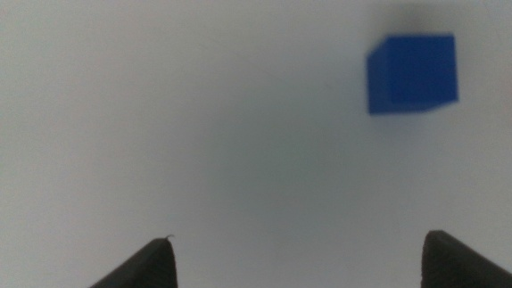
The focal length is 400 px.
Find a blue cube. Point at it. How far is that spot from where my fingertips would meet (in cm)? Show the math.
Where the fingertips would meet: pixel (302, 259), depth ≈ 11.9 cm
Blue cube: pixel (412, 73), depth ≈ 27.1 cm
Ahead = object depth − fingertip depth = 27.1 − 11.9 = 15.2 cm
Right of the fingertips ≈ 7.8 cm
Down from the fingertips ≈ -8.8 cm
Straight-line distance = √(ahead² + right² + down²) = √(15.2² + 7.8² + (-8.8)²) = 19.2 cm
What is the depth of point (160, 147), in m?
0.306
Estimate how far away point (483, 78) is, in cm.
32.8
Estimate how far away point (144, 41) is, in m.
0.305
